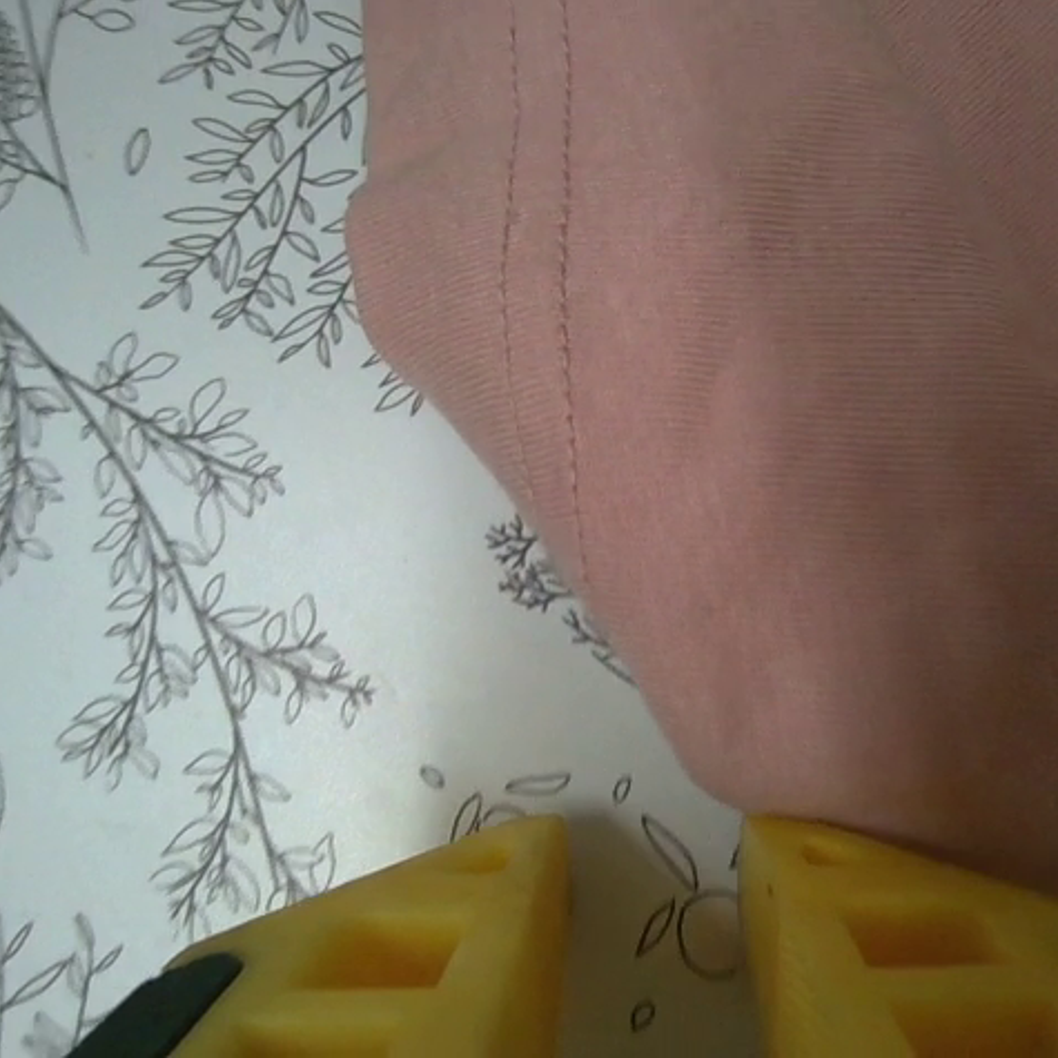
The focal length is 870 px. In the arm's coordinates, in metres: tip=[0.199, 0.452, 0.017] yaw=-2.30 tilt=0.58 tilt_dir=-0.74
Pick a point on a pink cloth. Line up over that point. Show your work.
Pink cloth: pixel (889, 332)
Spot straight below the gripper: (656, 851)
Error right in the picture ≈ 0.023 m
Error up in the picture ≈ 0.053 m
Picture right, in the arm's axes = (cos(yaw), sin(yaw)) = (cos(-2.30), sin(-2.30)) = (-0.666, -0.746)
Picture up, in the arm's axes = (-sin(yaw), cos(yaw)) = (0.746, -0.666)
Move = error right × picture right + error up × picture up = 0.023 × (-0.666, -0.746) + 0.053 × (0.746, -0.666) = (0.024, -0.052) m
Target = tip + move = (0.199, 0.452) + (0.024, -0.052) = (0.223, 0.400) m
Length of the move = √(0.024² + (-0.052)²) = 0.057 m
Lined up to begin with (within 0.02 m)? 0.057 ≥ 0.02, so no
